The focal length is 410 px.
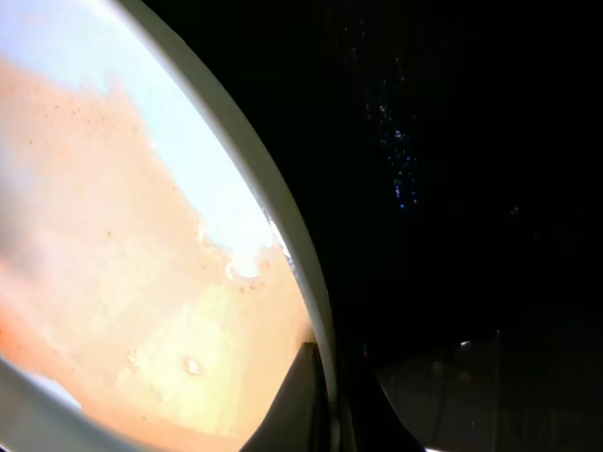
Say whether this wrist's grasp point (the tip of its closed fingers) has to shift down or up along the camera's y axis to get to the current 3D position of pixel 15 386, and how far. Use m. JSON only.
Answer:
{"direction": "down", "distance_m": 0.036}

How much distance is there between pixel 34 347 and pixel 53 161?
9.2 cm

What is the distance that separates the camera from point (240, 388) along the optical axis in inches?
4.89

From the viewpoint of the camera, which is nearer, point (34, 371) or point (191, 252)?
point (191, 252)

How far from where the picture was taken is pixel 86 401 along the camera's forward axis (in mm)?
174

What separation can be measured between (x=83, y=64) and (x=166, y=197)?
38 millimetres

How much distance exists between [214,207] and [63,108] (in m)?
0.052

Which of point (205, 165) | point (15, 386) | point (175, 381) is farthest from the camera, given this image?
point (15, 386)

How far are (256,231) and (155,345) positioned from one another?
0.064m

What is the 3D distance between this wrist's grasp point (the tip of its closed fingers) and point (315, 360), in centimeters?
1.5

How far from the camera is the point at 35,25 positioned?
0.103m

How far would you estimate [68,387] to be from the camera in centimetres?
17.4

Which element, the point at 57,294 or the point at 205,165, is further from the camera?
the point at 57,294

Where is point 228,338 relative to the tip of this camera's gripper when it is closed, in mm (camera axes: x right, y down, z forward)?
(-25, -3, 22)

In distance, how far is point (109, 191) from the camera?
0.382 feet

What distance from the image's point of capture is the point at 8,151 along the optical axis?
0.422 feet

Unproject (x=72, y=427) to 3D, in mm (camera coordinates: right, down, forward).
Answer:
(-100, 88, 181)

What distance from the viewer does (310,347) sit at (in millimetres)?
88

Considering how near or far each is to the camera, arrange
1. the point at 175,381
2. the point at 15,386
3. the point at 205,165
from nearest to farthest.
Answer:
the point at 205,165, the point at 175,381, the point at 15,386

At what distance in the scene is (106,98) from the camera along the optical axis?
103 mm

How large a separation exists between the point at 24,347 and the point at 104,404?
1.67 inches

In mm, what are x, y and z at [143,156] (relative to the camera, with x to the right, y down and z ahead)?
(-40, -18, 106)

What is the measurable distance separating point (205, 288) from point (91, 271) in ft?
0.150

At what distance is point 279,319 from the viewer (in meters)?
0.104

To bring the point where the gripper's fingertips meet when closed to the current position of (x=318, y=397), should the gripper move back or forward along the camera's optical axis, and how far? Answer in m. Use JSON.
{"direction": "back", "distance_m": 0.024}

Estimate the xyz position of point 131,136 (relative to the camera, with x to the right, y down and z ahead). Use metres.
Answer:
(-0.043, -0.023, 0.105)

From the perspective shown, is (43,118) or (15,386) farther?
(15,386)
